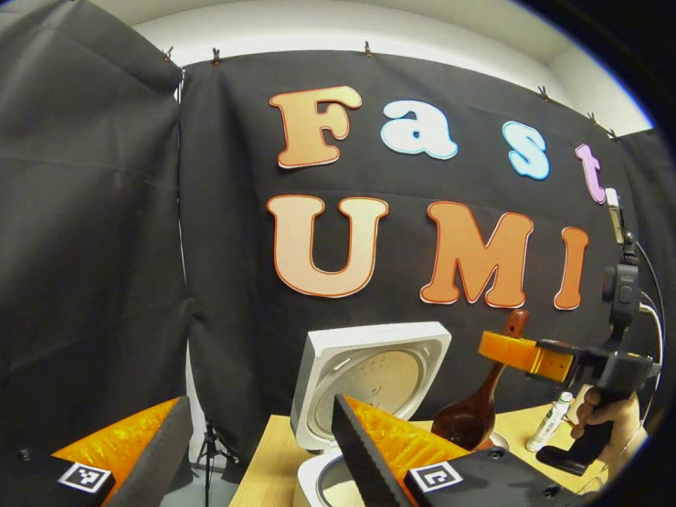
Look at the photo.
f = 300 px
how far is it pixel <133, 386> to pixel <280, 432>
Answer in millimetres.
391
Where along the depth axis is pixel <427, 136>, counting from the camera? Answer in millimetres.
770
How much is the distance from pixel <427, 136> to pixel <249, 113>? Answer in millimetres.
534
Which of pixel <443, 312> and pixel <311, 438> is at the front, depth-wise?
pixel <311, 438>
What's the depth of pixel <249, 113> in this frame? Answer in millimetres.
785
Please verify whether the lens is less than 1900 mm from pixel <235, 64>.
yes
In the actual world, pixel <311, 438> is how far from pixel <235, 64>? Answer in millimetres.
1222
